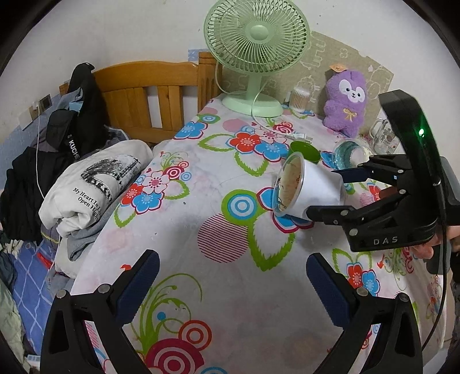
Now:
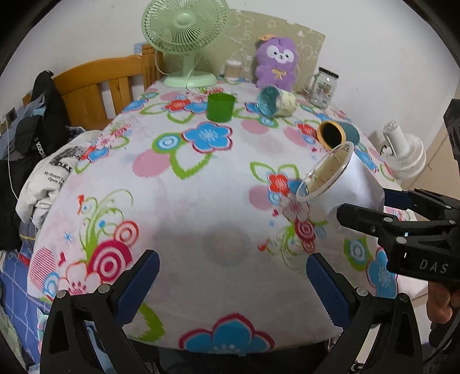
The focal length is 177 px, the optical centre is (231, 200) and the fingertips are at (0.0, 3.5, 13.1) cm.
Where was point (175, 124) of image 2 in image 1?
[247, 174]
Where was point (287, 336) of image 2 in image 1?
out of view
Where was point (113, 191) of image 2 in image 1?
[173, 274]
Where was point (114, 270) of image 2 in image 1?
[180, 370]
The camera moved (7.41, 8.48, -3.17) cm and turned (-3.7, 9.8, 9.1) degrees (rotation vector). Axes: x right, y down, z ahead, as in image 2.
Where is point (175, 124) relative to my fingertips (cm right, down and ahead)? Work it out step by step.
In image 1: (247, 174)
Lens distortion: too large to triangulate
Estimated depth ≈ 28.9 cm
Right of the camera ≈ -10.2 cm
Down from the camera ≈ -14.0 cm
Offset = (right, down, depth) - fingertips = (-10.2, -14.0, 28.9) - (0.0, 3.5, 13.1) = (-10.2, -17.5, 15.8) cm
Would the fingertips close on that exact spot? no
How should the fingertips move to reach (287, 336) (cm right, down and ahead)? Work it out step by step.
In image 1: out of view, so can't triangulate
Estimated depth ≈ 11.9 cm
Right of the camera ≈ 5.0 cm
Down from the camera ≈ 12.2 cm
Offset = (right, down, depth) - fingertips = (5.0, 12.2, 11.9) - (0.0, 3.5, 13.1) = (5.0, 8.7, -1.2) cm
Would the fingertips close on that exact spot? no
